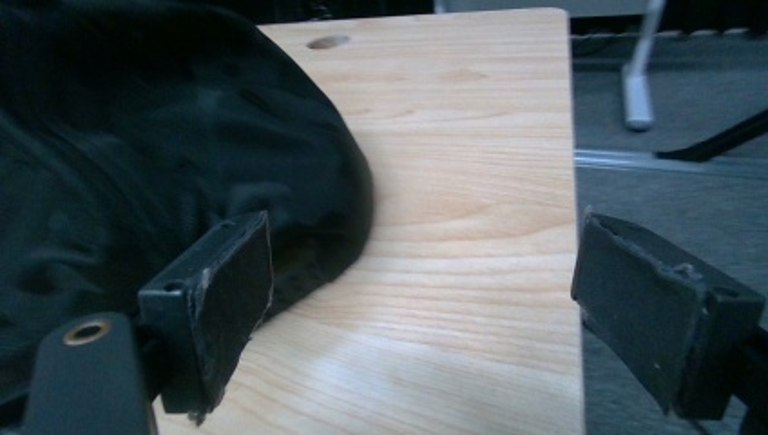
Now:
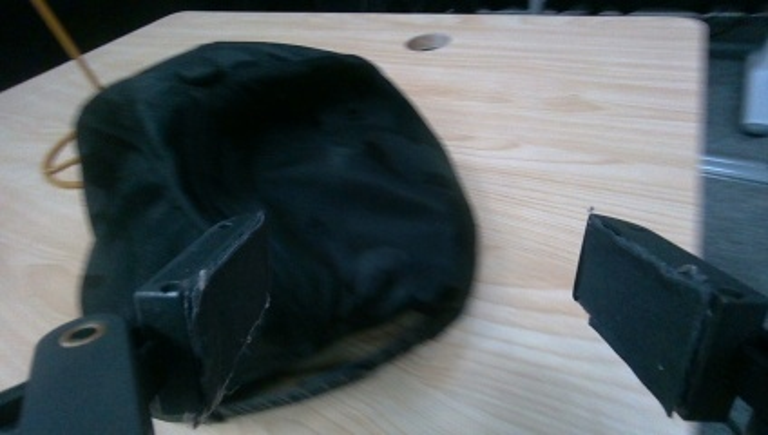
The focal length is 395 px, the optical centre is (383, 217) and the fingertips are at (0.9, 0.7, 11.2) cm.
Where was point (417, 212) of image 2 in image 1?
[303, 153]
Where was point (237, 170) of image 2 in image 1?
[87, 107]
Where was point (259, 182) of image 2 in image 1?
[118, 123]
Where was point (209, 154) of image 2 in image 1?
[47, 85]
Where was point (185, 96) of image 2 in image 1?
[6, 15]
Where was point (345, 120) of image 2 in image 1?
[221, 74]
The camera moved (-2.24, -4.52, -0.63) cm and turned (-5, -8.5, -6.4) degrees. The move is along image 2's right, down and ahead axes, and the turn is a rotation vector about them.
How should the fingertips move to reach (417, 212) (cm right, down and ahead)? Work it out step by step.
Same point in image 1: (303, 153)
Lens distortion: small
With the camera's turn undone = (303, 153) rotated by (5, 8.5, 6.4) degrees = (371, 113)
Parallax in y = 113 − 212 = -99 px
Pixels from centre = 113 − 217 = -104 px
Depth = (focal length × move down − pixels from centre × move ahead) ÷ parallax = (395 × (-4.52) − (-104) × (-0.63)) ÷ (-99) = (-1785.4 − 65.52) ÷ (-99) = -1850.92 ÷ (-99) = 18.7 cm
Right of the camera = (x − centre x) × depth ÷ focal length = (417 − 383) × 18.7 ÷ 395 = 1.6 cm
Down from the camera = (y − centre y) × depth ÷ focal length = (212 − 217) × 18.7 ÷ 395 = -0.2 cm
Offset = (right, down, depth) − fingertips = (1.6, -0.2, 18.7) − (0.9, 0.7, 11.2) = (0.7, -0.9, 7.5) cm
Between the fingers? no
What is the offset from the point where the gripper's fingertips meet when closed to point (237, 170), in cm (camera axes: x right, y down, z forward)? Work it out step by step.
Same point in image 1: (87, 107)
Lens distortion: small
With the camera's turn undone = (87, 107) rotated by (5, 8.5, 6.4) degrees = (177, 53)
Parallax in y = 53 − 170 = -117 px
Pixels from centre = 53 − 217 = -164 px
Depth = (focal length × move down − pixels from centre × move ahead) ÷ parallax = (395 × (-4.52) − (-164) × (-0.63)) ÷ (-117) = (-1785.4 − 103.32) ÷ (-117) = -1888.72 ÷ (-117) = 16.1 cm
Right of the camera = (x − centre x) × depth ÷ focal length = (237 − 383) × 16.1 ÷ 395 = -6.0 cm
Down from the camera = (y − centre y) × depth ÷ focal length = (170 − 217) × 16.1 ÷ 395 = -1.9 cm
Offset = (right, down, depth) − fingertips = (-6.0, -1.9, 16.1) − (0.9, 0.7, 11.2) = (-6.9, -2.6, 4.9) cm
Between the fingers? no
